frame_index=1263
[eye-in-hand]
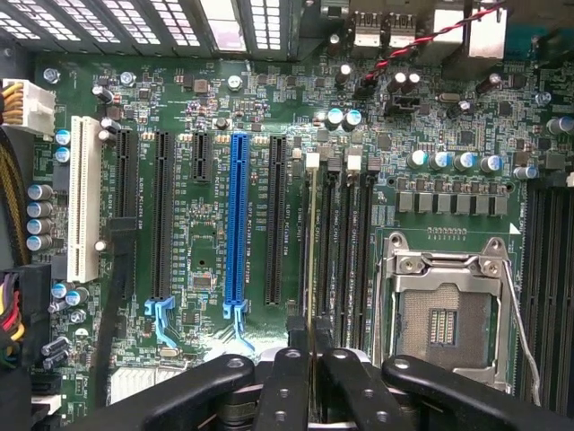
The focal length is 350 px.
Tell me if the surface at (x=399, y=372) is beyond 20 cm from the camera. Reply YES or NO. NO
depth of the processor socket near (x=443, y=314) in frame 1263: 20 cm
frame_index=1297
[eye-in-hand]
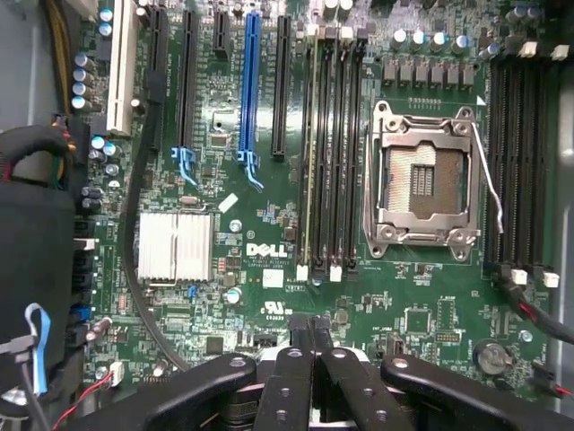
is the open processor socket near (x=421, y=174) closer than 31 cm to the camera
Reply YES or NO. YES
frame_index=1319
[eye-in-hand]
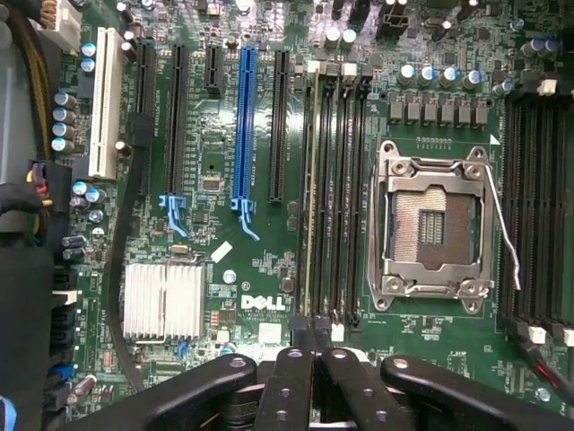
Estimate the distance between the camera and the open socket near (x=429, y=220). 21 cm
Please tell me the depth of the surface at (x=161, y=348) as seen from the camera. 21 cm
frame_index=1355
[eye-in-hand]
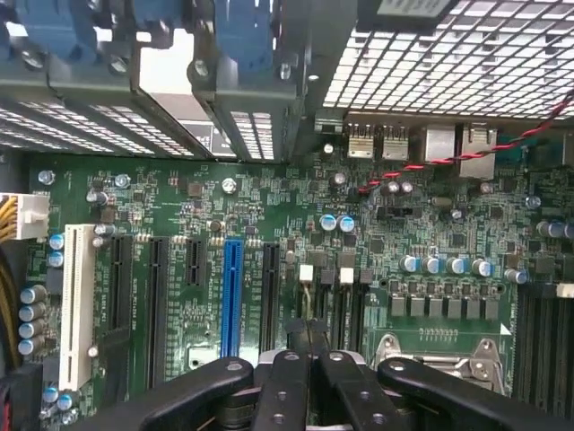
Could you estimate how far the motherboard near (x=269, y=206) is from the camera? 20 cm
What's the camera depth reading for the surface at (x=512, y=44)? 9 cm
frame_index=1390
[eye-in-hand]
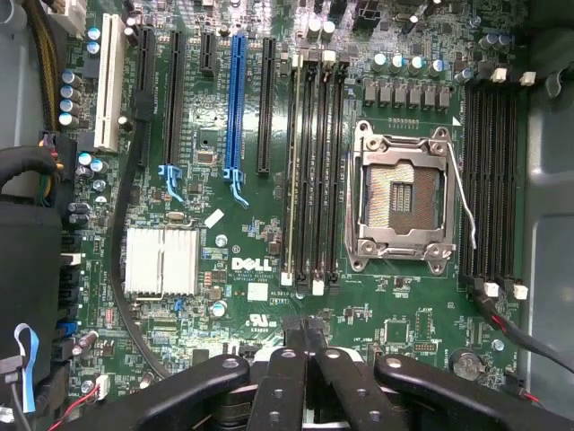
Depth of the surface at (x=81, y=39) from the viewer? 23 cm
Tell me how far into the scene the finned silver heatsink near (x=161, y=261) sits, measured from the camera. 23 cm
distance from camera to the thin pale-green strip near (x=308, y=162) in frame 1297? 23 cm
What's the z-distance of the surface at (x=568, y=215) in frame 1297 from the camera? 23 cm
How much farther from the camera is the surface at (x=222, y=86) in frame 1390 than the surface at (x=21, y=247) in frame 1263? 5 cm
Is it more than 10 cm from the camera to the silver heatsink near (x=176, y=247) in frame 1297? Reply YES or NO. YES
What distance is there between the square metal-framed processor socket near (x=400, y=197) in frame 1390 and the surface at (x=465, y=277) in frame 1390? 7 cm
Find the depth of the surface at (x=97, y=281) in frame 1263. 20 cm
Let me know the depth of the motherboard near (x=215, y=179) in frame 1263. 19 cm
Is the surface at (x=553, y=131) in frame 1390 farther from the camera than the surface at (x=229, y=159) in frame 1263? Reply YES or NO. YES
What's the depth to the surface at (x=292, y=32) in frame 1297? 23 cm
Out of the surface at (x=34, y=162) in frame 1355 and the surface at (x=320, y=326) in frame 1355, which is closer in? the surface at (x=320, y=326) in frame 1355
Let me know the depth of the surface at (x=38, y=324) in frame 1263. 19 cm
